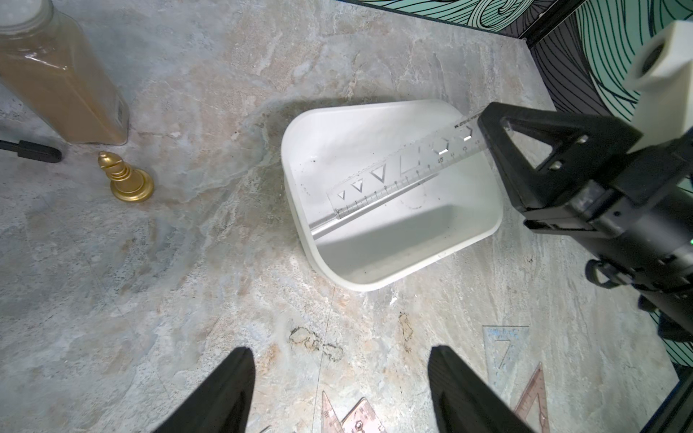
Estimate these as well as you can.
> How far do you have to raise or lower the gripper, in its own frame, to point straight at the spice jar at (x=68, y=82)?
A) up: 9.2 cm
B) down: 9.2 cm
A
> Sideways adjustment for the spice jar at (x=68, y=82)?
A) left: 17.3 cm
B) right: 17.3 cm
A
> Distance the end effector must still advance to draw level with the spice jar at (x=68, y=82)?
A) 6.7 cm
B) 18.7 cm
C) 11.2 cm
C
